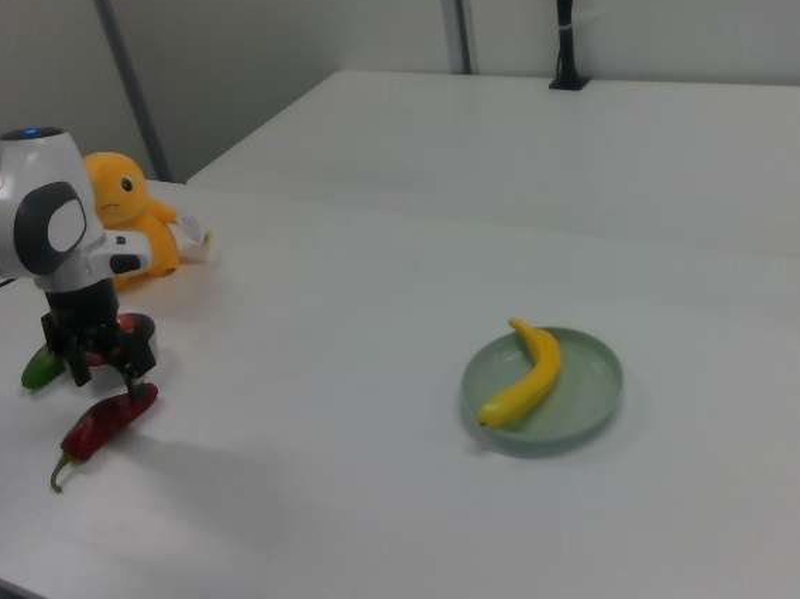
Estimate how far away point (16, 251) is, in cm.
84.2
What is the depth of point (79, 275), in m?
0.969
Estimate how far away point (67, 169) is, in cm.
92.2
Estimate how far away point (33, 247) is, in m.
0.850
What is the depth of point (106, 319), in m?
1.016
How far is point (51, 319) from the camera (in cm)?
105.9
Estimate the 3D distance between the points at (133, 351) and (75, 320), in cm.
7.4
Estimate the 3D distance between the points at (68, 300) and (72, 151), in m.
0.175
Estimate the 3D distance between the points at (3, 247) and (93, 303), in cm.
17.1
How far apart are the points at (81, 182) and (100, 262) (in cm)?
9.5
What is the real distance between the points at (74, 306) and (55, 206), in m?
0.164
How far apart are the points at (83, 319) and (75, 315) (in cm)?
1.1
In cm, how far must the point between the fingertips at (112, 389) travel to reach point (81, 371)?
4.8
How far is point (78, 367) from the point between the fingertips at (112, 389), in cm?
5.2
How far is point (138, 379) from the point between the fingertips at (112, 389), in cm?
6.0
